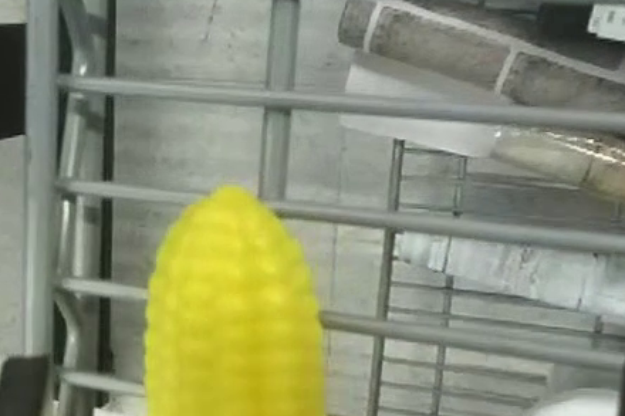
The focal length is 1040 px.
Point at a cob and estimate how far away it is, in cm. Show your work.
Pixel: (236, 399)
Edge pixels: (147, 410), (325, 410)
Apparent size = 325 − 147 = 178 px
Real size ≈ 3.1 cm
Depth = focal length × real size / apparent size = 1040 × 3.1 / 178 = 18.1 cm
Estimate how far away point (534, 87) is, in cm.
67.6
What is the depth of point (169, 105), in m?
0.926
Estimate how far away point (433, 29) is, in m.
0.685
